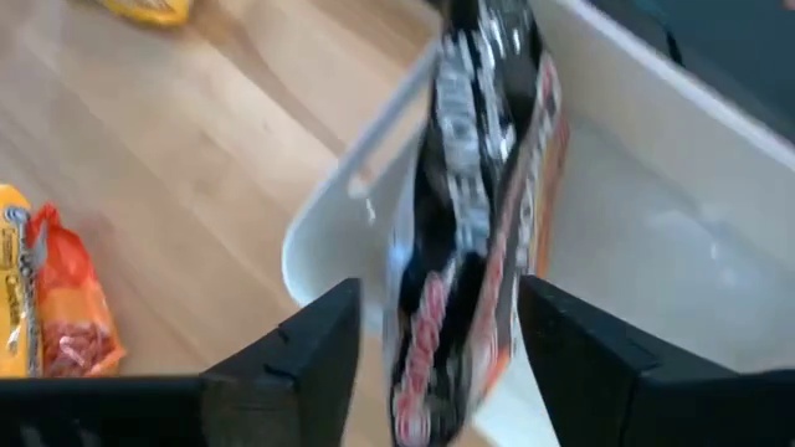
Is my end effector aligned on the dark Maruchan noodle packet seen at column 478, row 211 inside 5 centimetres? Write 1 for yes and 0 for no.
1

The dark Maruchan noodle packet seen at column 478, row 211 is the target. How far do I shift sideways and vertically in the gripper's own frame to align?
0.9 centimetres right, 2.1 centimetres up

